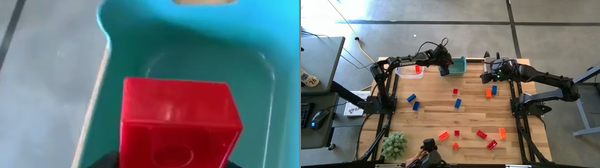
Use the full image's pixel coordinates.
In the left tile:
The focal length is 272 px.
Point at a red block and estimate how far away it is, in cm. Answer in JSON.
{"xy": [176, 154], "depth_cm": 7.7}
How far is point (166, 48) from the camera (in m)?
0.243
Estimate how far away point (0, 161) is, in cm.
135.0
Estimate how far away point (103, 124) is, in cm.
21.6
